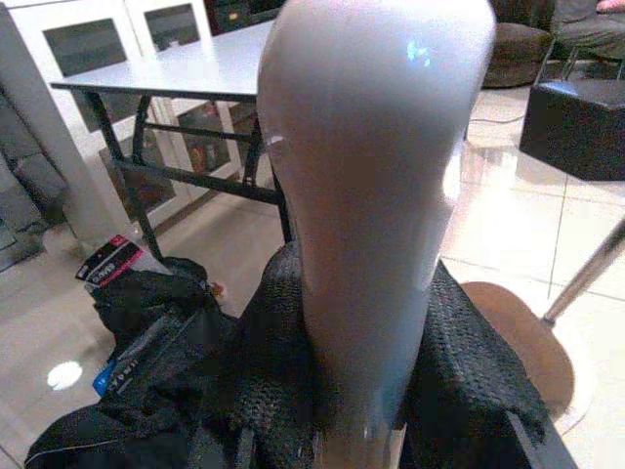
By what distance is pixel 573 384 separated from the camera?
18.02 inches

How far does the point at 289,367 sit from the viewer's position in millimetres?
59

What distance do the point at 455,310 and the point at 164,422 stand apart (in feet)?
1.90

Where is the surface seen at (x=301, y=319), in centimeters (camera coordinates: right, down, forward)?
(-0.2, 1.4, 6.5)

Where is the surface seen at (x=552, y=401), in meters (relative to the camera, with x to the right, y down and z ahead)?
(0.285, 0.199, 0.475)

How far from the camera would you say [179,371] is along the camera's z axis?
76.6 centimetres

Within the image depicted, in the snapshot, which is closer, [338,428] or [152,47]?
[338,428]

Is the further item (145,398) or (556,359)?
(145,398)

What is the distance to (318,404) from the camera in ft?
0.23

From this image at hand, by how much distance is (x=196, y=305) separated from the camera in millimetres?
875

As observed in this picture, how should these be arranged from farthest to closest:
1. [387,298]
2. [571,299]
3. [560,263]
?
[560,263]
[571,299]
[387,298]

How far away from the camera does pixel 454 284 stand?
2.80 inches

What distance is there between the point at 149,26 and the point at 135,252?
0.88 metres

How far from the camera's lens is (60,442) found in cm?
52.4

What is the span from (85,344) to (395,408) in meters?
1.29

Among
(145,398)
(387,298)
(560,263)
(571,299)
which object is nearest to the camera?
(387,298)

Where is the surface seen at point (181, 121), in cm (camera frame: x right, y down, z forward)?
(-36.4, -30.9, 108.3)

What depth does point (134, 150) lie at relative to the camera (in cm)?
101.2

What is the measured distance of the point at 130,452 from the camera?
1.642 ft

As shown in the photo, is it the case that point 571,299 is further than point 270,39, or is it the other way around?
point 571,299

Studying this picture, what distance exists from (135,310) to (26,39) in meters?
0.82

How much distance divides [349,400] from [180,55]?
1.15 metres

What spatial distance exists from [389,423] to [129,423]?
59.1 centimetres
